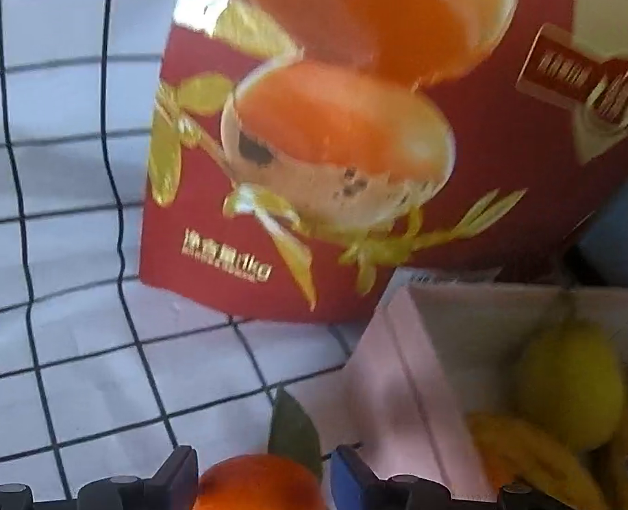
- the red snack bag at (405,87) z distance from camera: 17 cm
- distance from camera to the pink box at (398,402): 18 cm
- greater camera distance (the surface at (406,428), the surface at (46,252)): the surface at (46,252)
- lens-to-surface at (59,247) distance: 21 cm
